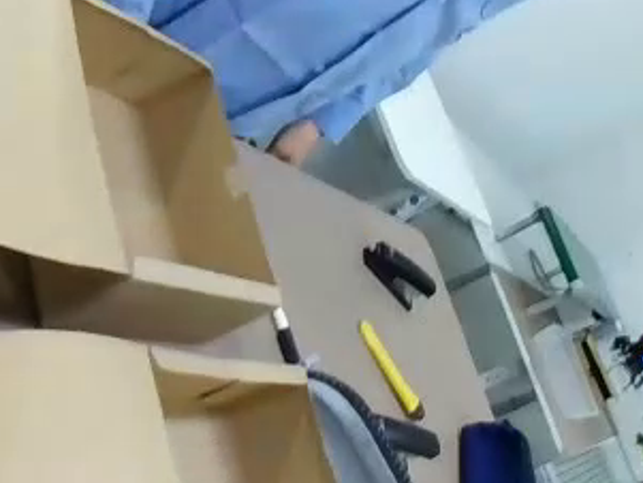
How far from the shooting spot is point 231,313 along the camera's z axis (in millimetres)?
584

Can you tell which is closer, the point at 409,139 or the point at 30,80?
the point at 30,80

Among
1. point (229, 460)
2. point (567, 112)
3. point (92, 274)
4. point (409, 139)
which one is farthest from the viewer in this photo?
point (567, 112)

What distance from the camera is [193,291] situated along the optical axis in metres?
0.514

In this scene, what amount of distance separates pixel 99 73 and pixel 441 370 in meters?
0.674

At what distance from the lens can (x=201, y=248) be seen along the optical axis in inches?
25.93

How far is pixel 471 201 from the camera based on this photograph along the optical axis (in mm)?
1909

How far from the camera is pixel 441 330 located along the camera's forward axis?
1183mm

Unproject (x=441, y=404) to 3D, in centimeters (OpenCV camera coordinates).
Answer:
(16.4, 22.5, 104.5)

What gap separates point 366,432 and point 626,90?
324.1 cm

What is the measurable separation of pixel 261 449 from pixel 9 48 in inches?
14.19

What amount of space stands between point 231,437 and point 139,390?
0.213m

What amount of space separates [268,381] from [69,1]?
0.318 meters

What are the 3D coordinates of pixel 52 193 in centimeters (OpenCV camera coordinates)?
(-15.2, -2.8, 42.0)

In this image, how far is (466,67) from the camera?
3.142 meters

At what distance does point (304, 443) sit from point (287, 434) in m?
0.016

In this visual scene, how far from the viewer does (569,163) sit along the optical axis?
149.28 inches

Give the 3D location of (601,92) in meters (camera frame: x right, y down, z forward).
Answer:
(1.287, -0.708, 3.407)

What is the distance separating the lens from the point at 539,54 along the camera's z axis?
3.141 meters

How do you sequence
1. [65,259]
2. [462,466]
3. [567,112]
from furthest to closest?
1. [567,112]
2. [462,466]
3. [65,259]

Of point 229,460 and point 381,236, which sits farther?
point 381,236

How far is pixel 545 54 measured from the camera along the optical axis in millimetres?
3149

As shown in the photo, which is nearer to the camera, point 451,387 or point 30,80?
point 30,80
